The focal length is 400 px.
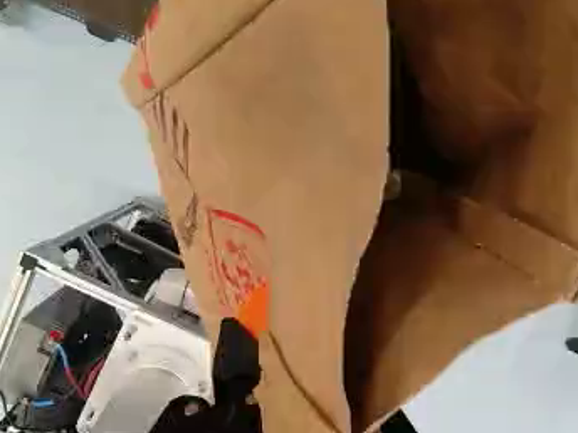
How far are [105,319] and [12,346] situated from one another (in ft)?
0.488

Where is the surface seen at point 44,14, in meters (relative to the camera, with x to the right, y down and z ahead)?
(-0.623, -0.514, 1.029)

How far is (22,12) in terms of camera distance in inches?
40.46

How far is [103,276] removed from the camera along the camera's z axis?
63.9 cm

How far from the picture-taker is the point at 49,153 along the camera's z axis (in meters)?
1.108

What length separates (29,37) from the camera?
104.1cm

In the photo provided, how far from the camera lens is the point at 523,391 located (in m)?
1.351

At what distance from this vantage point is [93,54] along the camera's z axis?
1057 millimetres

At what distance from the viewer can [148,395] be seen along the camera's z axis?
553 mm

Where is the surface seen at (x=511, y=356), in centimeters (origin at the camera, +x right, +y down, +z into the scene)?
(73.9, 46.8, 131.8)

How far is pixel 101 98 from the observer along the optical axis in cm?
108.3

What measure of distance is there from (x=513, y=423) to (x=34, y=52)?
1887 mm

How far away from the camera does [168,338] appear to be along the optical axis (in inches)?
23.91

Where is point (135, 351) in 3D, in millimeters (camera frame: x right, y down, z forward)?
(-242, 212, 611)
